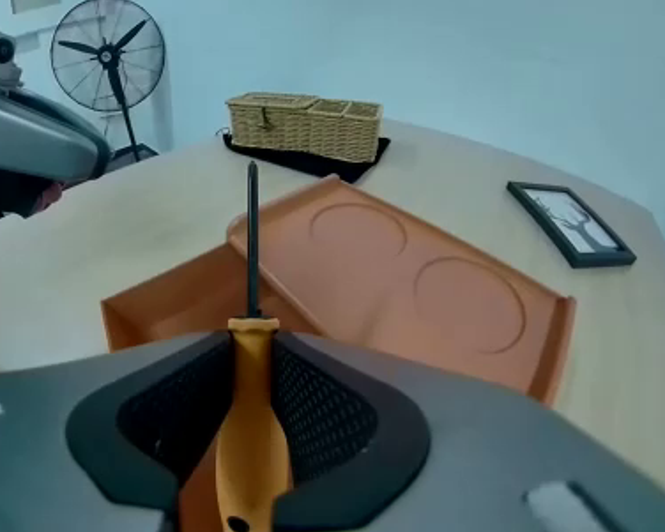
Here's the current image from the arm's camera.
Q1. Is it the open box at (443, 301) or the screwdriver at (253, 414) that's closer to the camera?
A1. The screwdriver is nearer the lens.

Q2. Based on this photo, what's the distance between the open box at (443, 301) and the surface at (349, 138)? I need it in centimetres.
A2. Approximately 36.3 cm.

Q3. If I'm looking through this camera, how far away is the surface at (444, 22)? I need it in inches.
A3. It's about 19.1 in away.

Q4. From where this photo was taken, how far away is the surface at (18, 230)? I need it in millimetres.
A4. Roughly 248 mm.

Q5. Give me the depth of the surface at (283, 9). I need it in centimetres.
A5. That's 64.2 cm.

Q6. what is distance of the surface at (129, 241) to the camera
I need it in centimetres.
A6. I'd estimate 28.4 cm.

